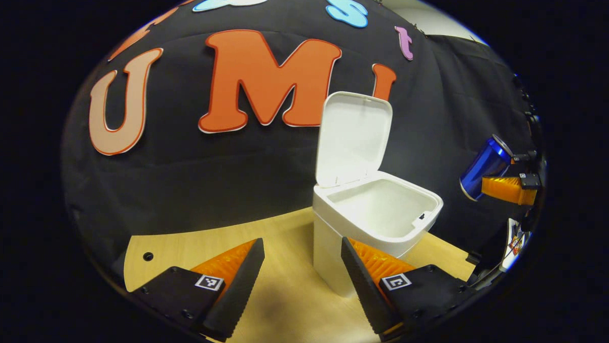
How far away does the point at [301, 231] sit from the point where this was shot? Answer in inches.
20.8
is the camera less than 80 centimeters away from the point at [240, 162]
Yes
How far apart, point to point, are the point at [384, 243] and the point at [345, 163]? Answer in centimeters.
19.7
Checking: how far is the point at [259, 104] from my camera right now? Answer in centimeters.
35.6
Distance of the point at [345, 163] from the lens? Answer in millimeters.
314
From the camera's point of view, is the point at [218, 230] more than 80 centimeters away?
No
